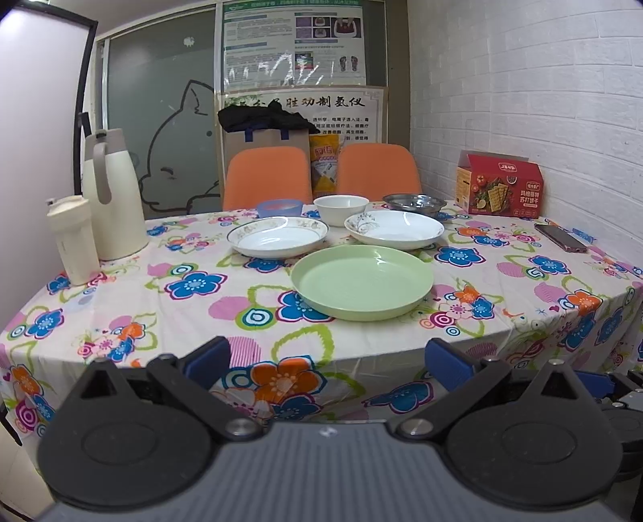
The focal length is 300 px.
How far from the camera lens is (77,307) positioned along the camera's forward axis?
32.4 cm

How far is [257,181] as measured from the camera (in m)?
1.153

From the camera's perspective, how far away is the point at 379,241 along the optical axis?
1.511 feet

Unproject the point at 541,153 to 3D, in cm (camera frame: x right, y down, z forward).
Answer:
(59.8, -32.2, 65.5)

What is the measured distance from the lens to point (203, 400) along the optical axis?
0.067m

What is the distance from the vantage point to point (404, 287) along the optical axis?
38.3cm

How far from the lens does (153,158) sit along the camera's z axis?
150.1 centimetres

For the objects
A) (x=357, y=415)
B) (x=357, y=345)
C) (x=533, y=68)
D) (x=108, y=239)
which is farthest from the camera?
(x=533, y=68)

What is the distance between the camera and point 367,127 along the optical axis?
1572 mm

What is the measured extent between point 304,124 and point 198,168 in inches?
27.72

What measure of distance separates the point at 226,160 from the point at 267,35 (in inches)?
30.35

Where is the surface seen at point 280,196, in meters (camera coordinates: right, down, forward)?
(-0.207, -0.282, 1.160)

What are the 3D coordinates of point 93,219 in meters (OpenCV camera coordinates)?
(-0.460, -0.092, 0.434)

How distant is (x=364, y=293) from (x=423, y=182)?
131.2 cm

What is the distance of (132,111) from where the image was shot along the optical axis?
1345 millimetres

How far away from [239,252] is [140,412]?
1.389ft

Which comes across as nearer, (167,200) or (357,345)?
(357,345)

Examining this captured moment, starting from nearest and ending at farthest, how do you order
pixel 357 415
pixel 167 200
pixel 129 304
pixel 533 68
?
pixel 357 415 → pixel 129 304 → pixel 533 68 → pixel 167 200

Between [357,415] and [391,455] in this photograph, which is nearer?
[391,455]

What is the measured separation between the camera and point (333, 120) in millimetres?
1533

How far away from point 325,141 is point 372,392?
146.9 centimetres

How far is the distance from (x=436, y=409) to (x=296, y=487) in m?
0.041

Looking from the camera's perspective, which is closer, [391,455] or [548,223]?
[391,455]
